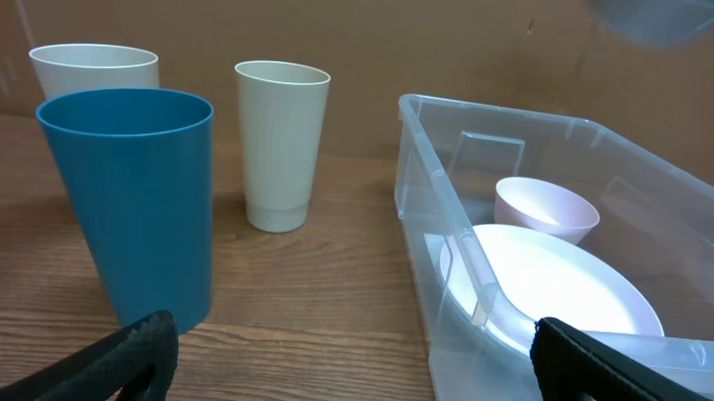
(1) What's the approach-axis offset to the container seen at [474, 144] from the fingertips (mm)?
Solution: 406 millimeters
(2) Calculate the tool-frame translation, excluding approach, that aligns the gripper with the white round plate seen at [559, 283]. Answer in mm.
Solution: right 196 millimeters, down 154 millimeters
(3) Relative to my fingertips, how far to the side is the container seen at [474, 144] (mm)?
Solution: right 158 millimeters
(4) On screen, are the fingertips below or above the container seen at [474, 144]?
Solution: below
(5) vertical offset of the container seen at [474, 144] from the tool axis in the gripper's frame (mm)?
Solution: down 74 millimeters
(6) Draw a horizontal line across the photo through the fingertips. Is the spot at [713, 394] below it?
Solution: yes
